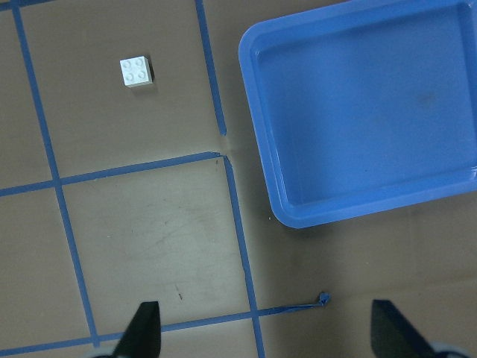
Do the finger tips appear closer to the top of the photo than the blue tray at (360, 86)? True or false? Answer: False.
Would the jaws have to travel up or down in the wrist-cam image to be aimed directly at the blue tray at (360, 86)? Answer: Up.
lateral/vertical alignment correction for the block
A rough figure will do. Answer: Left: 148 mm and up: 166 mm.
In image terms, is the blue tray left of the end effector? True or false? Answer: False.
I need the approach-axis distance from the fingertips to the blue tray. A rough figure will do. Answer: Around 321 mm.
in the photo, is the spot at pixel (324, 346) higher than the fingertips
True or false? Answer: False.
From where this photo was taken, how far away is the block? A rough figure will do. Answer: Around 444 mm.
